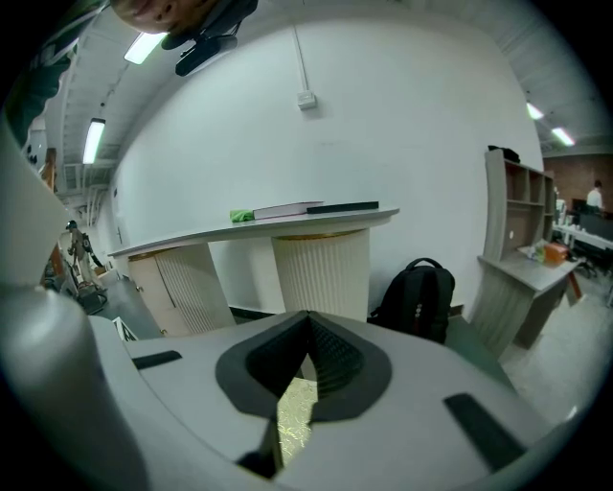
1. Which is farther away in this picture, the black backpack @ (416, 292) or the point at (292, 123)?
point at (292, 123)
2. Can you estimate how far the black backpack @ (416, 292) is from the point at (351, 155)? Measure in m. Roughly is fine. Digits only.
0.64
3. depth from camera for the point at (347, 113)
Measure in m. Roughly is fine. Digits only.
0.54
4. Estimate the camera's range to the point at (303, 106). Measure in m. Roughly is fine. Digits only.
0.55
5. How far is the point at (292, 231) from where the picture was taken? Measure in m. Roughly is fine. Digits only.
0.23
